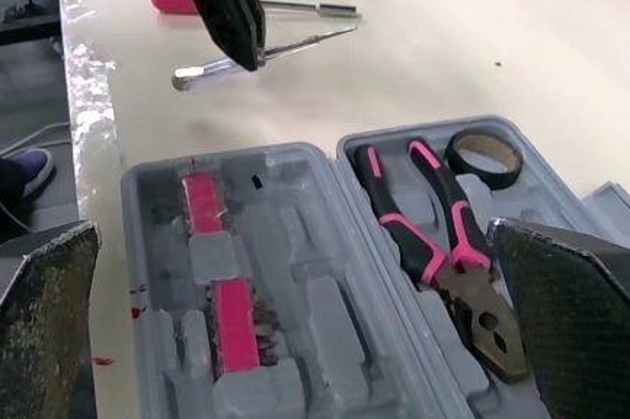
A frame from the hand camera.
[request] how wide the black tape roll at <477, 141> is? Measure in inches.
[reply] 1.6 inches
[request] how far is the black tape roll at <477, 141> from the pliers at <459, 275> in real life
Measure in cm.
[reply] 10.2 centimetres
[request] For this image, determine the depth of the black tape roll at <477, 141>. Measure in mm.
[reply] 339 millimetres
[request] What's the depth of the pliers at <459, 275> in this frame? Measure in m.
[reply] 0.277 metres
